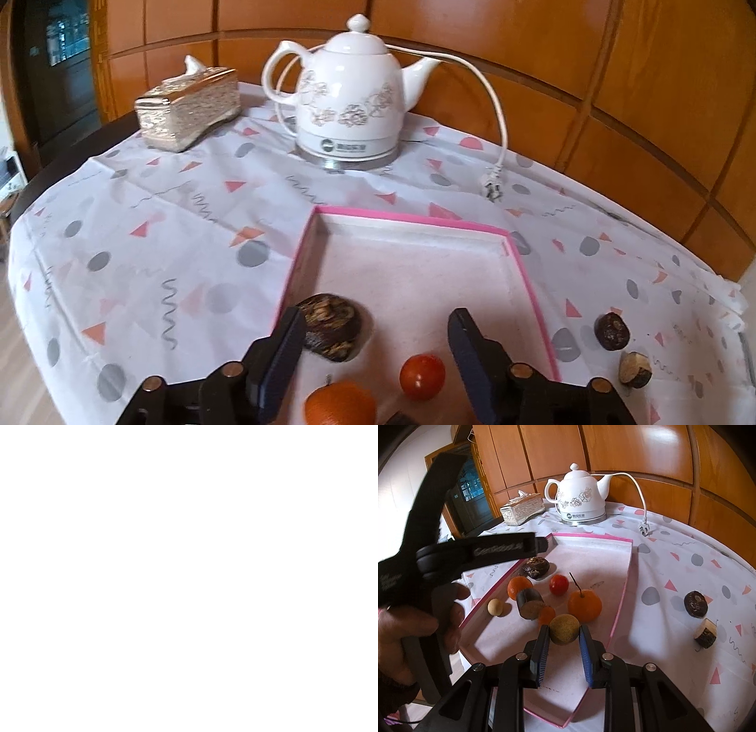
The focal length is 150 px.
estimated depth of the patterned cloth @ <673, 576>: 21cm
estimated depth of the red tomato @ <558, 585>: 21cm
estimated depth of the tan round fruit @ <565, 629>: 11cm
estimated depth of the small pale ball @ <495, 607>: 20cm
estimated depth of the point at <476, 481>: 282cm
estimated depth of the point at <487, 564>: 8cm
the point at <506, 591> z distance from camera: 24cm
